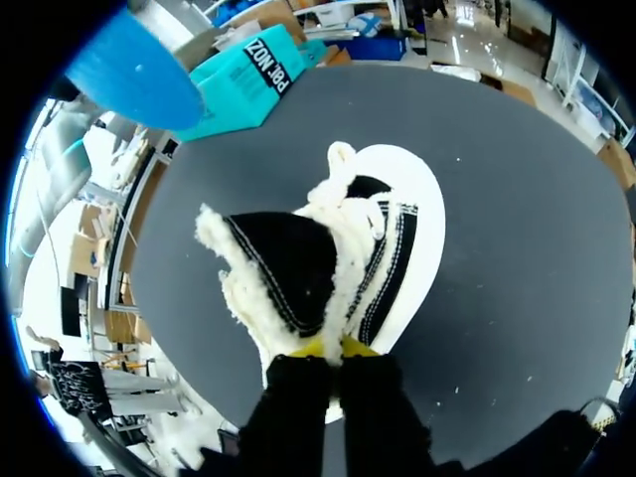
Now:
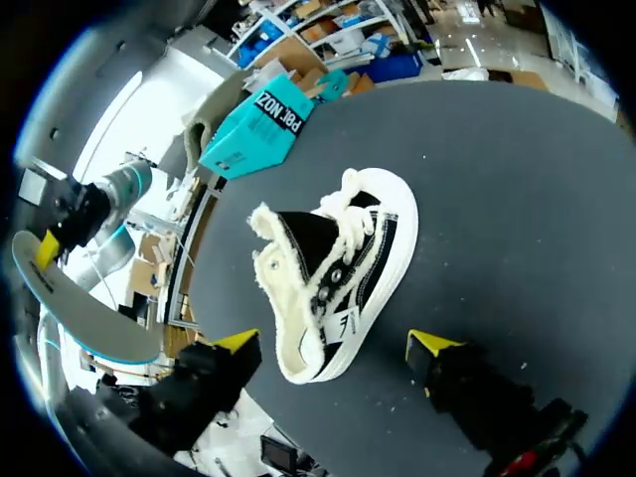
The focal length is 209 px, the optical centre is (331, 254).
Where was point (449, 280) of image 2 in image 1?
[482, 301]
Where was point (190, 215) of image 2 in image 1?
[133, 182]
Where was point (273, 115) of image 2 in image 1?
[261, 68]
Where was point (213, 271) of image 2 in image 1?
[160, 257]
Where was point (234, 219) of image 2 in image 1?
[190, 189]
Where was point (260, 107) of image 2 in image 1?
[249, 56]
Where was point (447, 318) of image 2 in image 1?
[478, 338]
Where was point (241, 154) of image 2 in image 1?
[210, 110]
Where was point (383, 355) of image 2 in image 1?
[411, 378]
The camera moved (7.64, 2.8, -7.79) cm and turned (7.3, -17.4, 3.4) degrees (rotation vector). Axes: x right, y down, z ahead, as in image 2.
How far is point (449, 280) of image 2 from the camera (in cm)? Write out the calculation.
In image 1: (482, 301)
Lens distortion: too large to triangulate
Estimated depth ≈ 18.2 cm
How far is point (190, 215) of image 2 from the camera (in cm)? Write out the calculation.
In image 1: (133, 182)
Lens distortion: too large to triangulate
Estimated depth ≈ 111.7 cm
